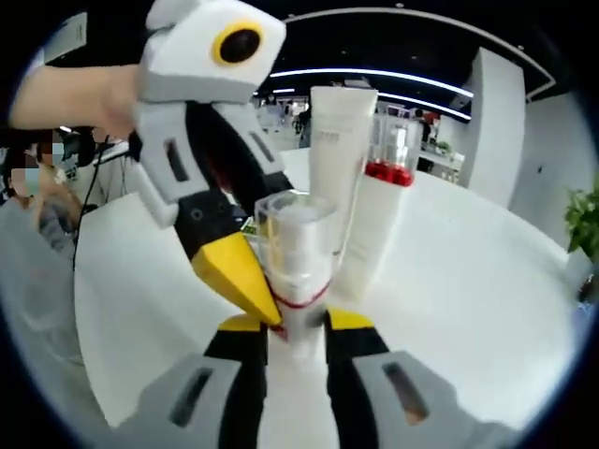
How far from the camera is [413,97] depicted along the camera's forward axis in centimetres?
411.6

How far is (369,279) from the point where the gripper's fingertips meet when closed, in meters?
0.068

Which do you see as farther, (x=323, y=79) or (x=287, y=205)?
(x=323, y=79)

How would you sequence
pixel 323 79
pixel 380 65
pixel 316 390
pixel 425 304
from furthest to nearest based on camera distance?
pixel 323 79 → pixel 380 65 → pixel 425 304 → pixel 316 390

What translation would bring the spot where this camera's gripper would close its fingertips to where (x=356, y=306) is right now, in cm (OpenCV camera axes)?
(4.5, 2.5, 4.4)

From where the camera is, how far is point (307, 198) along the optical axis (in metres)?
0.092

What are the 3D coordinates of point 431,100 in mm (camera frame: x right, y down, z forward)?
(3926, -3597, 3873)

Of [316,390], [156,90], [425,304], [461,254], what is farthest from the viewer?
[461,254]

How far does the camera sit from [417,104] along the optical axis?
164.36 inches

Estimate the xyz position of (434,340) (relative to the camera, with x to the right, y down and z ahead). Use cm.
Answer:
(13.0, 11.1, 12.7)

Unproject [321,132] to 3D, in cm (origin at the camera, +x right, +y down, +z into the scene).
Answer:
(2.0, -7.8, 15.4)

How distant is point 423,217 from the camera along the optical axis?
35.6 centimetres

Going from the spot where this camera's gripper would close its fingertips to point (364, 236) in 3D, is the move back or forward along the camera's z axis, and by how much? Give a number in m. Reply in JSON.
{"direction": "forward", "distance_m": 0.025}

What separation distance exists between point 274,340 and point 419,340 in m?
0.131

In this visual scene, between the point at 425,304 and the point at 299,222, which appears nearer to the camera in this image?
the point at 299,222

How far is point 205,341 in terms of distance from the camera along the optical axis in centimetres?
12.6

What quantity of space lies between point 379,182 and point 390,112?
16.319ft

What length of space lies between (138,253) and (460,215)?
2.256ft

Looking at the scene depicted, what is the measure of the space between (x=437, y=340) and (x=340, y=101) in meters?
0.233

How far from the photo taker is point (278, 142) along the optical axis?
9.213 ft

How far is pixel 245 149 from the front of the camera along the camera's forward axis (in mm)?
107

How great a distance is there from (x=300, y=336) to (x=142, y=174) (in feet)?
0.372

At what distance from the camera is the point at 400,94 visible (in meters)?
4.214

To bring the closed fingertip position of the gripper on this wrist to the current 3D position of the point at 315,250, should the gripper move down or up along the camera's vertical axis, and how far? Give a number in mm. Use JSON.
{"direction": "up", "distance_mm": 44}

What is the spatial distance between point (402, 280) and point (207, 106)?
0.250 m

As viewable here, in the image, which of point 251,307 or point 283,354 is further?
point 283,354

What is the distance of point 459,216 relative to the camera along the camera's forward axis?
381mm
